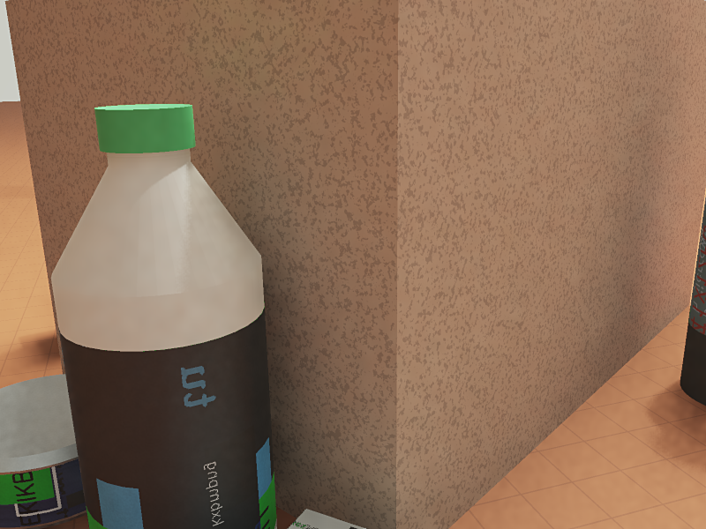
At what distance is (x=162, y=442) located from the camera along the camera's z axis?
0.209m

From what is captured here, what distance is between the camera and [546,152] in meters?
0.281

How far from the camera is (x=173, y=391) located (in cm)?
20.5

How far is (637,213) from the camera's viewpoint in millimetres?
387

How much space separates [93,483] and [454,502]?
0.141 metres

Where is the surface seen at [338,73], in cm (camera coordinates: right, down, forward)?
(-0.5, -6.1, 21.2)

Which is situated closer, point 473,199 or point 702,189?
point 473,199

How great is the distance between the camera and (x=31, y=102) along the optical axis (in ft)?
1.169

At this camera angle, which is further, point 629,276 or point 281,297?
point 629,276

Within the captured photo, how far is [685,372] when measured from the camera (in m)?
0.384

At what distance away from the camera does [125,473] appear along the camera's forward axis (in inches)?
8.36

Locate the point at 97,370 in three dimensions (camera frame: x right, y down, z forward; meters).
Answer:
(-0.078, 0.033, 0.204)

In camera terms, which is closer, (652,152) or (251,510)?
(251,510)

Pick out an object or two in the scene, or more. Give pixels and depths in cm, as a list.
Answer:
- bottle (164, 339): 19.9 cm

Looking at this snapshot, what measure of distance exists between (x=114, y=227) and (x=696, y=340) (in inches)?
12.53

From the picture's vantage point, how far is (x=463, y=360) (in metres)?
0.259

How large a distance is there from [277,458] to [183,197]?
0.129 m

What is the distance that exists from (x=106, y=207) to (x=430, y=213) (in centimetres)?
10.3
